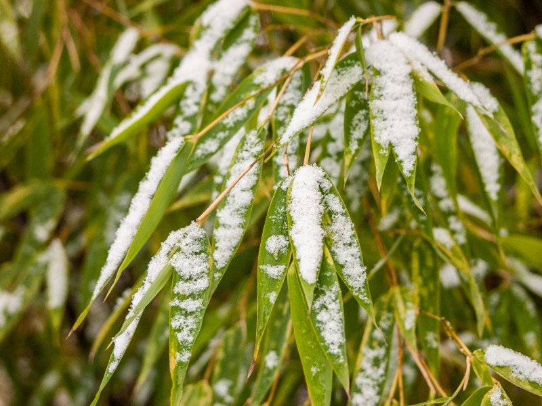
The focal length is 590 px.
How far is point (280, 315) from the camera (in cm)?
38.6
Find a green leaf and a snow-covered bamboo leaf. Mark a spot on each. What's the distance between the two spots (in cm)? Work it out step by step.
Green leaf: at (272, 258), depth ≈ 29.1 cm
Snow-covered bamboo leaf: at (143, 212), depth ≈ 31.3 cm
Difference in the image plane ≈ 7.2 cm
Depth difference = 31.3 - 29.1 = 2.2 cm
Straight-line distance = √(difference in the image plane² + depth difference²) = √(7.2² + 2.2²) = 7.5 cm
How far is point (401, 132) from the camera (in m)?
0.296
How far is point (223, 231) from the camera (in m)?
0.309
